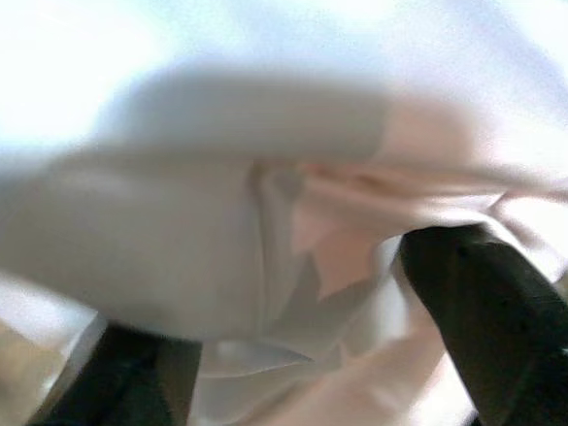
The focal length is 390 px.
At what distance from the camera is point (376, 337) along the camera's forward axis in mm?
105

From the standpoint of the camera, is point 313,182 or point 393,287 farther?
point 393,287

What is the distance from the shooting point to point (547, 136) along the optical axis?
0.070m

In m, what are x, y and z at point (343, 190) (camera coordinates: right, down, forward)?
(0.011, -0.004, 0.072)

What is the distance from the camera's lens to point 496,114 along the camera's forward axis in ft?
0.217

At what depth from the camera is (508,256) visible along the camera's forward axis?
69 millimetres

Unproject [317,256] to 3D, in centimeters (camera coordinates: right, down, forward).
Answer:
(0.7, 0.9, 8.2)

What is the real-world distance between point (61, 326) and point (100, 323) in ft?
0.039

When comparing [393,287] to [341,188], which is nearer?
[341,188]

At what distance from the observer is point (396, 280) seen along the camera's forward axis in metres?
0.096

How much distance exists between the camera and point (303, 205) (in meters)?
0.072

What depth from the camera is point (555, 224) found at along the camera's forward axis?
8.6cm

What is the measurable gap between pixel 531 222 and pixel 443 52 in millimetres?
45

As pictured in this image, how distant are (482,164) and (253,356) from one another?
64 mm

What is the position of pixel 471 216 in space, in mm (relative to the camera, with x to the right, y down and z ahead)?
(37, 1, 78)

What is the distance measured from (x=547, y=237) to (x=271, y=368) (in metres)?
0.070

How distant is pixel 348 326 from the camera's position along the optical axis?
0.325 feet

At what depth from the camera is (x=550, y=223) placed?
0.281 feet

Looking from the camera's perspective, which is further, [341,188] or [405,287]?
[405,287]

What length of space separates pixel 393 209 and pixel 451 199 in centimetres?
1.2
